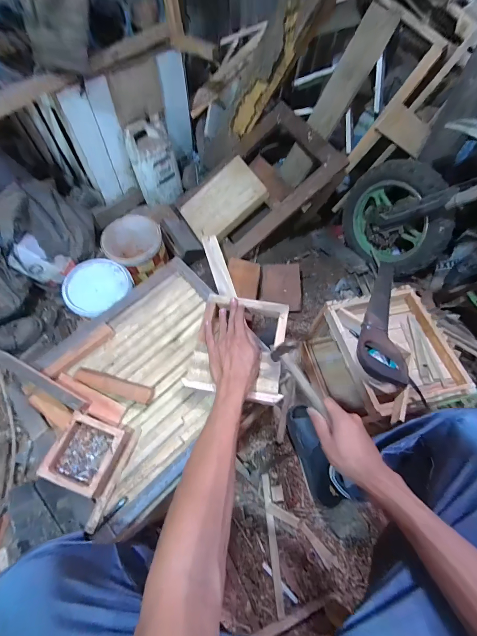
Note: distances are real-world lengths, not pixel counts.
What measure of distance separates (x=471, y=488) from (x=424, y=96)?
1.092m

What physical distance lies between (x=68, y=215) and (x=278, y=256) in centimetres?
77.0

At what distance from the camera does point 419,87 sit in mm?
886

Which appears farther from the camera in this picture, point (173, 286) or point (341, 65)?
point (341, 65)

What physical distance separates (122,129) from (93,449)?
3.527 ft

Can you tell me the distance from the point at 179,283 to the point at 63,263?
59.1 centimetres

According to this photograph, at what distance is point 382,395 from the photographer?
641 mm

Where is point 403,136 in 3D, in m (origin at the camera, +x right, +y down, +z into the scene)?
(0.541, -0.592, 0.946)

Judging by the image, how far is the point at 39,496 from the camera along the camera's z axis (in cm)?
65.3

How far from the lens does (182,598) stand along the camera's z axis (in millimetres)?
212

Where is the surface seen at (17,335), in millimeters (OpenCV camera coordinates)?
(-724, 58, 948)

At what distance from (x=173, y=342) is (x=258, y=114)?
3.231ft

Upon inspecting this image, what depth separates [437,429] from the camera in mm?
401

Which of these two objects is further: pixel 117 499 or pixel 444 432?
pixel 117 499

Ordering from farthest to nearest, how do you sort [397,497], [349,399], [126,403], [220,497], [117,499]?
[349,399]
[126,403]
[117,499]
[397,497]
[220,497]

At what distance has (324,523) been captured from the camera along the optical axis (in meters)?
0.703

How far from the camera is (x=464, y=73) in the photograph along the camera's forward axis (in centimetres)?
77.7

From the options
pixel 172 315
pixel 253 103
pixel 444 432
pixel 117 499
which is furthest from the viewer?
pixel 253 103

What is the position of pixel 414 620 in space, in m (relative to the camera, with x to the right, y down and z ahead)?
(0.196, 0.338, 0.323)

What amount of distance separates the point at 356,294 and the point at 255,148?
70.2 cm

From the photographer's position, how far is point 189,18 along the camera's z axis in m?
1.496

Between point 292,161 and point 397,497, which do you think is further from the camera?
point 292,161

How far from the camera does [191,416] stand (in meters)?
0.496
